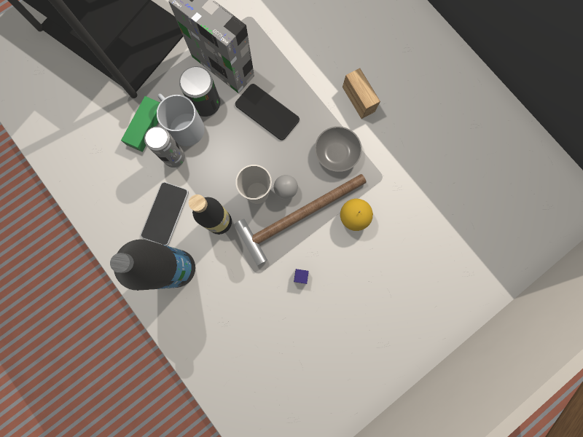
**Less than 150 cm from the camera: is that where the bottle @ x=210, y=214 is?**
Yes

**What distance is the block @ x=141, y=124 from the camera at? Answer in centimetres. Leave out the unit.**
92.2

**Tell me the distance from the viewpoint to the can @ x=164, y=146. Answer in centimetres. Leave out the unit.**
81.3

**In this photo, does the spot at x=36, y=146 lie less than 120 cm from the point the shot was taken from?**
Yes

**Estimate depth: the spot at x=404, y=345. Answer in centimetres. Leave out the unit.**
88.4

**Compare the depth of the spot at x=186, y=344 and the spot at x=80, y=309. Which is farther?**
spot at x=80, y=309

